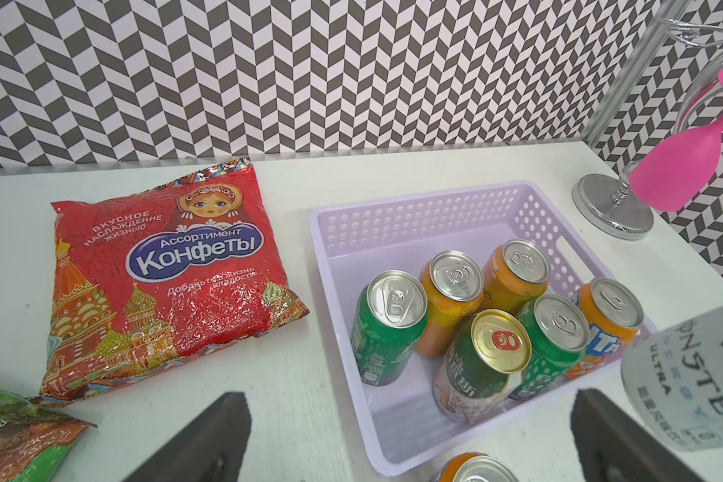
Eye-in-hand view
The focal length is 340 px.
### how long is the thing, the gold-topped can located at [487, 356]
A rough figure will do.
~115 mm

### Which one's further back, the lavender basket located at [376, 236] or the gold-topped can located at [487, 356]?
the lavender basket

